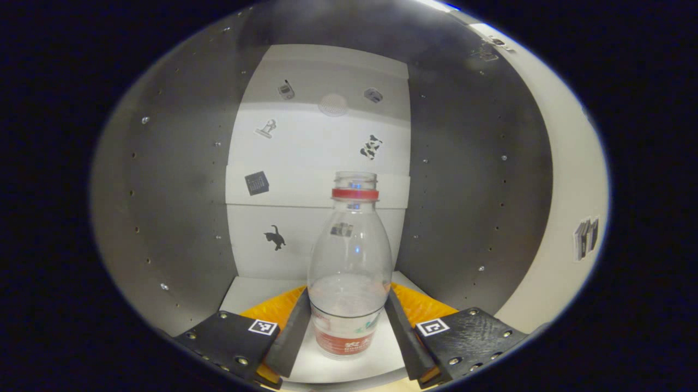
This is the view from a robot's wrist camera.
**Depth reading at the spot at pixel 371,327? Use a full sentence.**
The spot at pixel 371,327 appears at a camera distance of 103 mm.

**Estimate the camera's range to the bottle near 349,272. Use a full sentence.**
The distance from the camera to the bottle near 349,272 is 95 mm.

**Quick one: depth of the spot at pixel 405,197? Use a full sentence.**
In this image, the depth of the spot at pixel 405,197 is roughly 342 mm.

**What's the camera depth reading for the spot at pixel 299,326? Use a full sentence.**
The spot at pixel 299,326 is at a depth of 81 mm.

